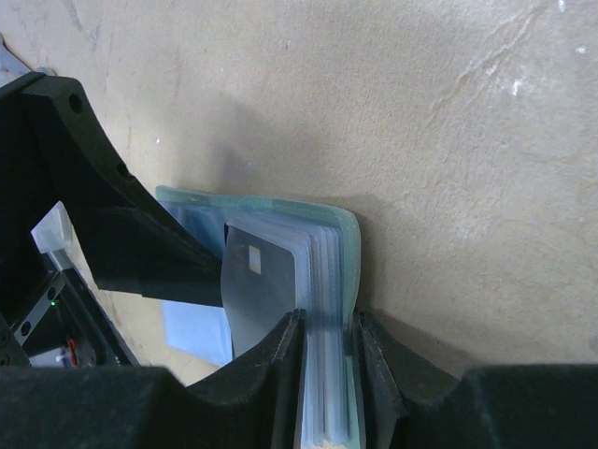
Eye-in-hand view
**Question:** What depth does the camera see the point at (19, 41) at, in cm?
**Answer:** about 44.7 cm

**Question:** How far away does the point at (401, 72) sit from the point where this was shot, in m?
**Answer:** about 0.127 m

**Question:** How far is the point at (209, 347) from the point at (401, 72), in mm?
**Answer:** about 179 mm

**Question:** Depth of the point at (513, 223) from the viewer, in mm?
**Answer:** about 109 mm

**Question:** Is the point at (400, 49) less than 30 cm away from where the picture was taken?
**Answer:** yes

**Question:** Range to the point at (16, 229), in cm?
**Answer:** about 16.2 cm

